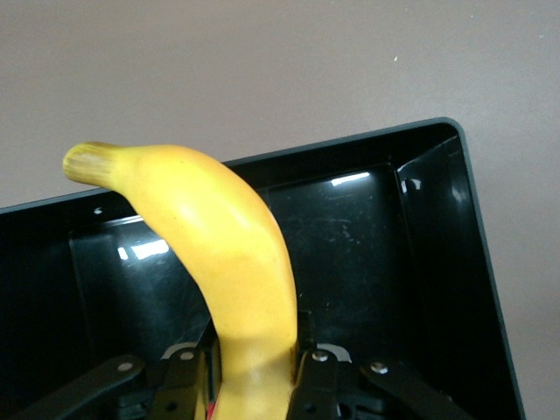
estimated 3D distance, point (402, 277) to point (284, 46) ... 24 centimetres
estimated 3D distance, point (30, 293) to point (59, 353) ... 6 centimetres
estimated 3D distance, point (325, 279) to point (143, 59) ... 26 centimetres
depth at point (59, 353) ... 27 centimetres
point (206, 152) z-depth ... 31 centimetres
